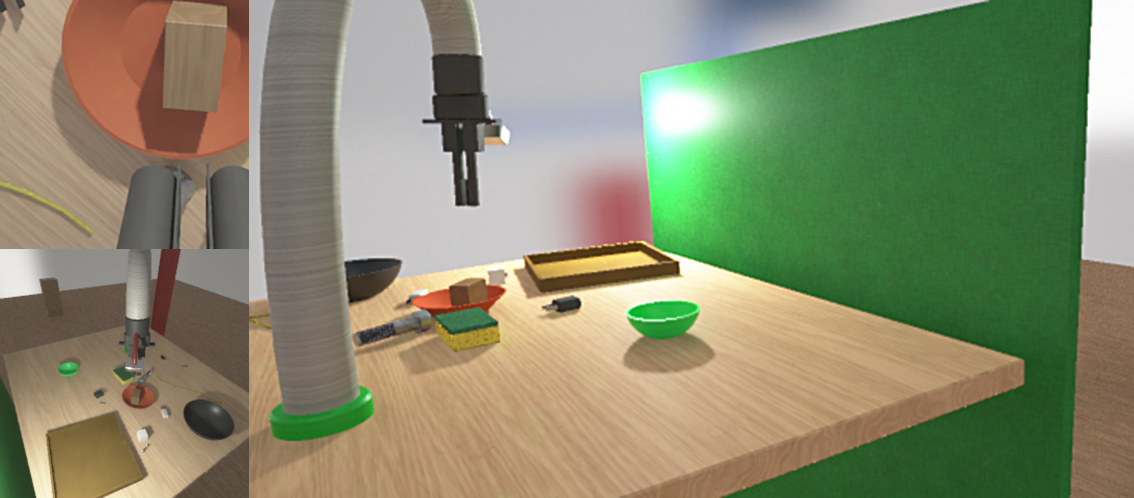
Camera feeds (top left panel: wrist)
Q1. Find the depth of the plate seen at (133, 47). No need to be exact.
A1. ~27cm

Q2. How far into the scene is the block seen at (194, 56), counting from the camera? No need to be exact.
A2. ~22cm

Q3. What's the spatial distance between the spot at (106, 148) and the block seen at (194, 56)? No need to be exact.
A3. ~13cm

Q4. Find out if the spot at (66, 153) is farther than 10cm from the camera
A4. Yep

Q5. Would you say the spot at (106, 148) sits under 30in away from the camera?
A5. Yep

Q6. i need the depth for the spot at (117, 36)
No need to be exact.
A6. ~27cm

